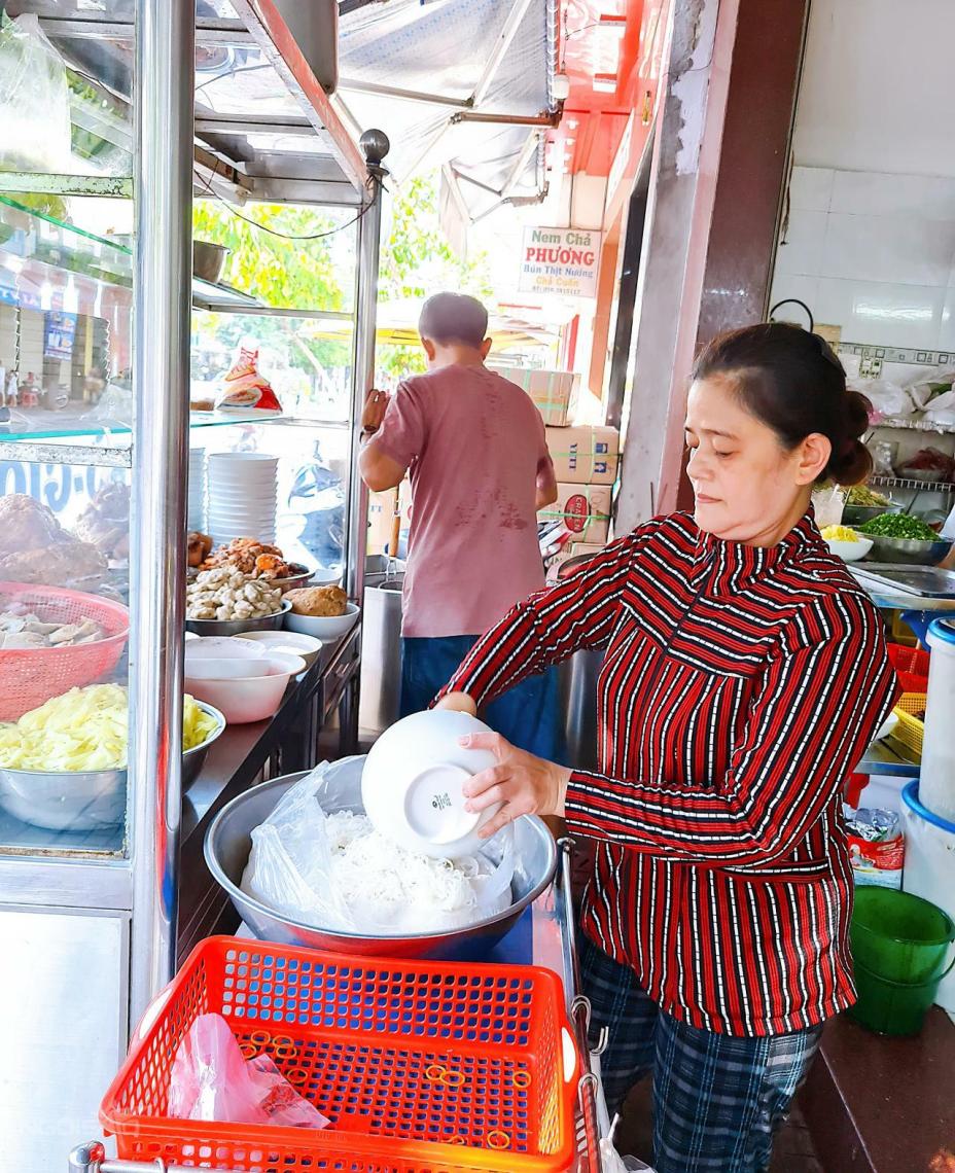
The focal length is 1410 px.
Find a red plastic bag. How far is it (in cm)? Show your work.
Pixel: (233, 1082)
Edges: (176, 1056), (326, 1126)
Span in pixels = √((326 − 176)² + (1126 − 1056)²) = 166 px
True span ≈ 18.6 cm
Depth = focal length × true span ÷ span in pixels = 1410 × 18.6 ÷ 166 = 158.0 cm
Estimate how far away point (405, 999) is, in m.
1.74
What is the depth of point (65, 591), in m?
1.91
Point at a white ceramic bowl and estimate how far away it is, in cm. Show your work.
Pixel: (426, 784)
Edges: (424, 712), (428, 854)
Span in pixels = √((428 − 424)² + (854 − 712)²) = 142 px
True span ≈ 17.6 cm
Depth = focal length × true span ÷ span in pixels = 1410 × 17.6 ÷ 142 = 174.8 cm
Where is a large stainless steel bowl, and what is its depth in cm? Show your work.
Pixel: (308, 936)
Edges: (209, 865), (536, 897)
Span in pixels = √((536 − 209)² + (897 − 865)²) = 329 px
True span ≈ 43.3 cm
Depth = focal length × true span ÷ span in pixels = 1410 × 43.3 ÷ 329 = 185.6 cm
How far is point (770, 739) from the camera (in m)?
1.84
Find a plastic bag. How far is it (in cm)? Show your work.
Pixel: (312, 867)
Edges: (253, 839), (509, 902)
Span in pixels = √((509 − 253)² + (902 − 839)²) = 264 px
True span ≈ 34.9 cm
Depth = focal length × true span ÷ span in pixels = 1410 × 34.9 ÷ 264 = 186.4 cm
